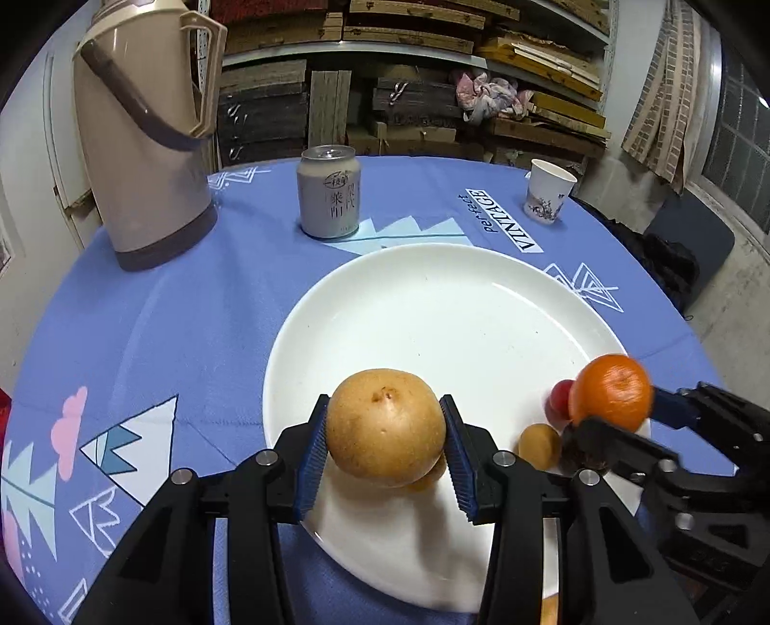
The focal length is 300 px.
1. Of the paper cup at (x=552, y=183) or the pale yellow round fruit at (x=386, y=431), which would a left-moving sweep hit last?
The pale yellow round fruit
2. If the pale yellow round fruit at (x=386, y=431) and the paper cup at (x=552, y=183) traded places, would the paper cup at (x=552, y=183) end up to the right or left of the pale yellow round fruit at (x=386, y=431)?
Left
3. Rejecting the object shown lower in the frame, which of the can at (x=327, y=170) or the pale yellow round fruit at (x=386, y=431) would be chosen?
The can
